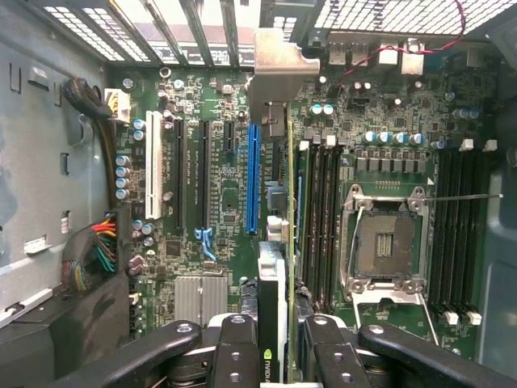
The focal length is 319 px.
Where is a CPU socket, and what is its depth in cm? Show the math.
Location: (387, 243)
Edges: (341, 254), (426, 256)
Span in pixels = sqrt((426 - 341)^2 + (256 - 254)^2) = 85 px
Real span ≈ 7.6 cm
Distance from the camera = focal length * real span / span in pixels = 319 * 7.6 / 85 = 28.5 cm
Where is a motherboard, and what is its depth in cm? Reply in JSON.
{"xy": [219, 203], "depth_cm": 27.1}
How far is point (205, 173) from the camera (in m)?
0.267
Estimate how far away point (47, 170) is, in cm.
18.9
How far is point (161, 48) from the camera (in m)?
0.225
